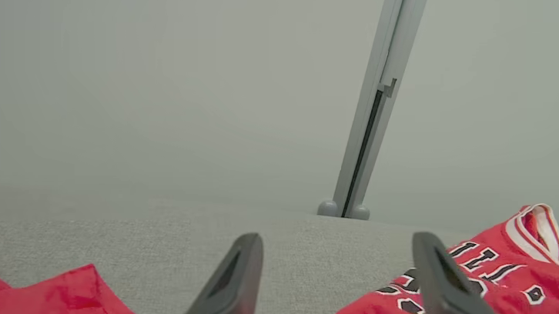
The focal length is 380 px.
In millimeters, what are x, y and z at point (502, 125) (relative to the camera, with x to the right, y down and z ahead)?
(449, -71, 713)

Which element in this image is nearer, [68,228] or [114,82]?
[68,228]

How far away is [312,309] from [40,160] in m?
0.617

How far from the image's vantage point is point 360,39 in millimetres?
663

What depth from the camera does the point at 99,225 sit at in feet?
1.136

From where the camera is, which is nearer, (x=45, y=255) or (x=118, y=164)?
(x=45, y=255)

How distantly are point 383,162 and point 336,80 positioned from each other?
0.609ft

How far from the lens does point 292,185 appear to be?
0.747 metres

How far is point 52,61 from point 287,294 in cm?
56.2

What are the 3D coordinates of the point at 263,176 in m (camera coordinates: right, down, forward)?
(-0.028, 0.038, 0.737)

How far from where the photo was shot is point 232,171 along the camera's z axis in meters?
0.730

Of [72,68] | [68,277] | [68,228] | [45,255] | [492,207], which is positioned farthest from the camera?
[492,207]

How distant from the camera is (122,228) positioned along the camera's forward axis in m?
0.345

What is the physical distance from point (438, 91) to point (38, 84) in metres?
0.667

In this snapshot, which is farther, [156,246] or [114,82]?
[114,82]

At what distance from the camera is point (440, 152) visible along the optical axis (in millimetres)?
732

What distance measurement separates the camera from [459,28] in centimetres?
65.7

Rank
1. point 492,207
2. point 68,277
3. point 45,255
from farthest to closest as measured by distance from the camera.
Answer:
point 492,207, point 45,255, point 68,277

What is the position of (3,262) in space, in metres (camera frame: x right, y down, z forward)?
(-0.192, 0.074, 0.282)

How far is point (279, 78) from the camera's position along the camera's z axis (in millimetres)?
677

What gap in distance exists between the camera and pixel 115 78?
0.664m

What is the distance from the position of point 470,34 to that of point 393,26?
142 millimetres

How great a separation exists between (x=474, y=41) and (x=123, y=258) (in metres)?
0.661
